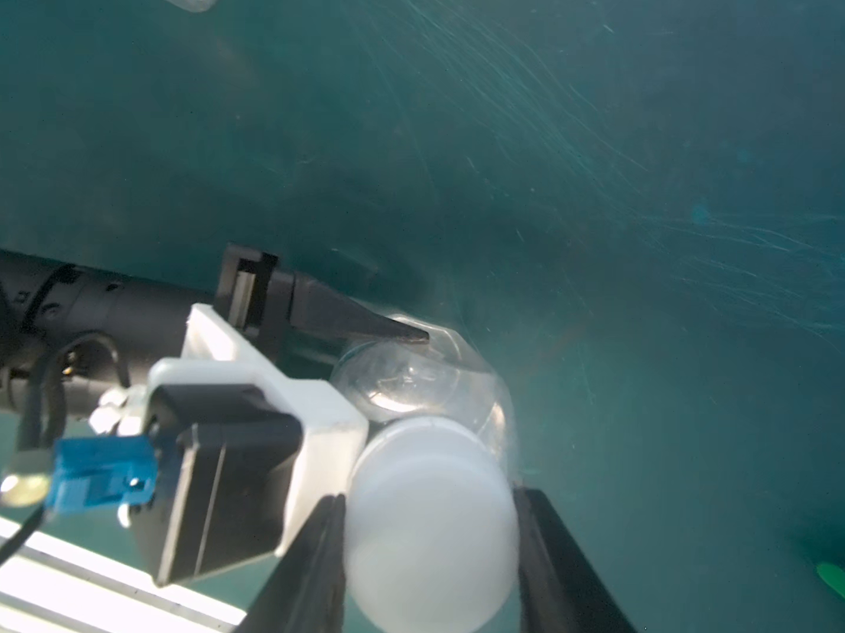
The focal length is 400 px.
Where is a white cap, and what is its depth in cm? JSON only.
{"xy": [428, 531], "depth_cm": 8.5}
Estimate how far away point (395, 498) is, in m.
0.09
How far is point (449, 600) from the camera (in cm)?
8.4
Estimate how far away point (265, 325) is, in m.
0.17
